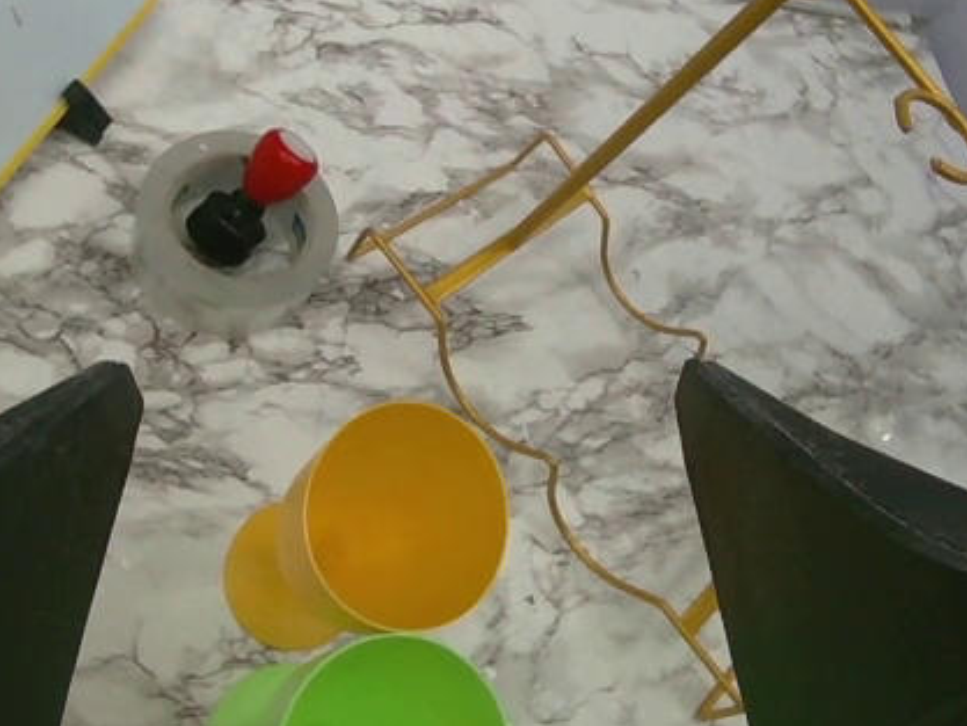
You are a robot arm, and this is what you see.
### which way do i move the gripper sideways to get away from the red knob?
Right.

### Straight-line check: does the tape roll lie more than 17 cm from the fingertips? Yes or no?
Yes.

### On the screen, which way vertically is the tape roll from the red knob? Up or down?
Down.

